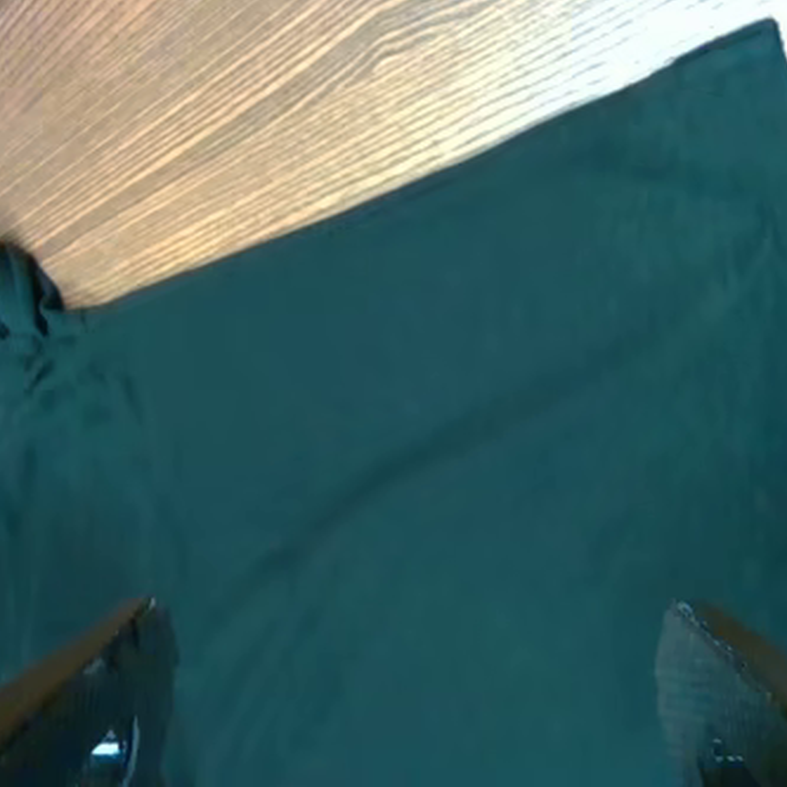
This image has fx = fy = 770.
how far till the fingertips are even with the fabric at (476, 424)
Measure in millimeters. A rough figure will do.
Estimated 224 millimetres.
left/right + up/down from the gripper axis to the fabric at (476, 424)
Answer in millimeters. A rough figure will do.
It's 26 millimetres right and 96 millimetres down in the gripper's frame.
